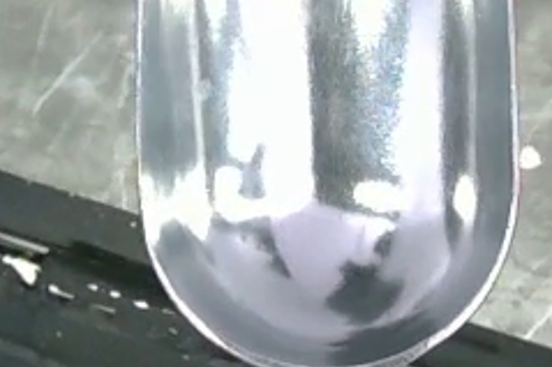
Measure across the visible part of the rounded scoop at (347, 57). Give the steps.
True size: about 4.8 cm
Edges: (137, 57), (511, 57)
Size in pixels = 511 - 137 = 374 px
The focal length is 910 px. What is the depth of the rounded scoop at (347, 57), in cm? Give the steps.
Distance = focal length * true size / size in pixels = 910 * 4.8 / 374 = 11.7 cm
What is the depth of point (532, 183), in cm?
35.3
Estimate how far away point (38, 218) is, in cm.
41.9
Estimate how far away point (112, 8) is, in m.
0.374
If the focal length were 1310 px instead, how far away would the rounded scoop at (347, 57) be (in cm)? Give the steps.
Distance = focal length * true size / size in pixels = 1310 * 4.8 / 374 = 16.8 cm
